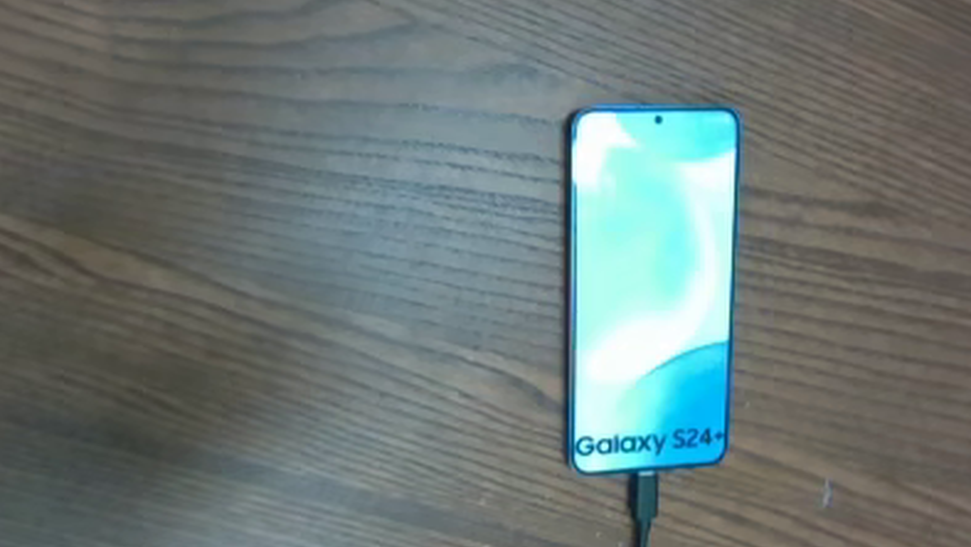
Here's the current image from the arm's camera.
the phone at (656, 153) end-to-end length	156 mm
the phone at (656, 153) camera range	335 mm
